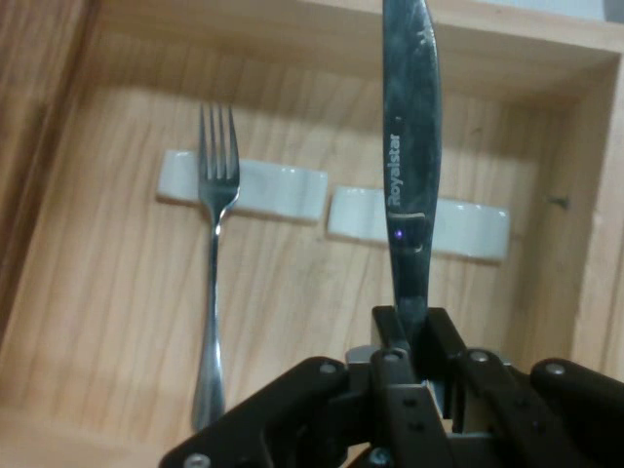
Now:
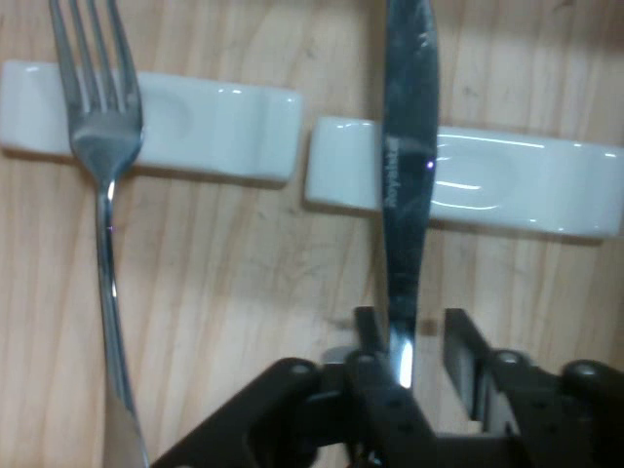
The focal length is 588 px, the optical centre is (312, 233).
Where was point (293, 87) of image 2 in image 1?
[323, 170]
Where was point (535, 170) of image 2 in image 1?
[459, 220]
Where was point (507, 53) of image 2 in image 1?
[445, 156]
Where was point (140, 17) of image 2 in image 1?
[241, 130]
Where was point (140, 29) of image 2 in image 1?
[240, 136]
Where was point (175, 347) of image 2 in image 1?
[245, 317]
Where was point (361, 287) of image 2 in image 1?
[357, 288]
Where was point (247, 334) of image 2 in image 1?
[288, 312]
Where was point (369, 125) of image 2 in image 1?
[365, 191]
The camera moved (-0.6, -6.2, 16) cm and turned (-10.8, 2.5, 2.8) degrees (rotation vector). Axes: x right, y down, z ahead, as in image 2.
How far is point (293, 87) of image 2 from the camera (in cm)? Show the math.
Match in image 1: (323, 170)
Lens distortion: small
With the camera's turn undone = (323, 170) rotated by (10.8, -2.5, -2.8) degrees = (291, 54)
Parallax in y = 54 - 87 = -33 px
Pixels from centre = 54 - 233 = -179 px
Depth = (focal length · move down - pixels from centre · move ahead) / parallax = (588 · (-6.2) - (-179) · 16) / (-33) = (-3645.6 - (-2864)) / (-33) = -781.6 / (-33) = 23.7 cm
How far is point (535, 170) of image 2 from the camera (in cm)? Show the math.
Match in image 1: (459, 220)
Lens distortion: small
With the camera's turn undone = (459, 220) rotated by (10.8, -2.5, -2.8) degrees = (431, 101)
Parallax in x = 431 - 535 = -104 px
Pixels from centre = 431 - 312 = 119 px
Depth = (focal length · move right - pixels from centre · move ahead) / parallax = (588 · (-0.6) - 119 · 16) / (-104) = (-352.8 - 1904) / (-104) = -2256.8 / (-104) = 21.7 cm
